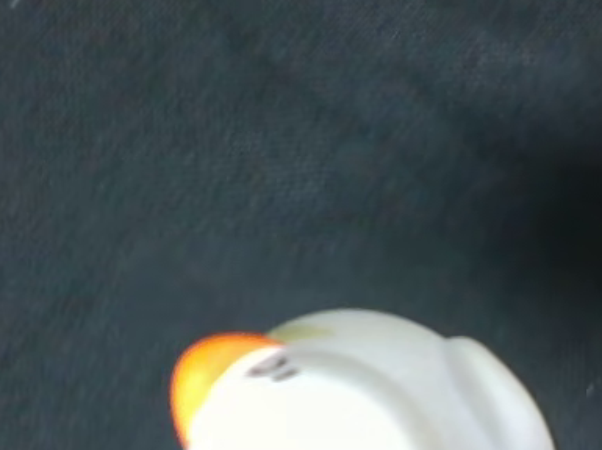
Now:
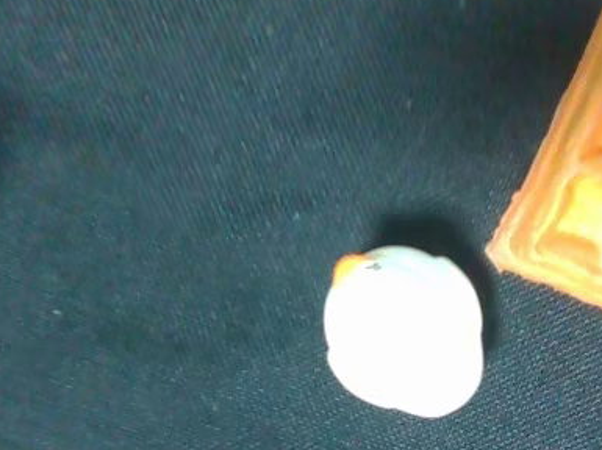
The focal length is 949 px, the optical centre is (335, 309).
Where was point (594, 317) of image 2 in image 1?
out of view
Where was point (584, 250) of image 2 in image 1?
out of view
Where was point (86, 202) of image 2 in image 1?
out of view
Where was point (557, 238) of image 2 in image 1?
out of view
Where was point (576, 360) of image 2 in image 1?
out of view
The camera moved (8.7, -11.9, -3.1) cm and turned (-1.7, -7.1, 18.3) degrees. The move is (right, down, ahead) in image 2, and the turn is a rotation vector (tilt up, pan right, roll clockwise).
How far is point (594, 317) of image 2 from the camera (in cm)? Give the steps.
Match in image 1: out of view, so can't triangulate
Depth ≈ 28.5 cm
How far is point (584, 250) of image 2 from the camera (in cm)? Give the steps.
Match in image 1: out of view, so can't triangulate
Depth ≈ 25.3 cm
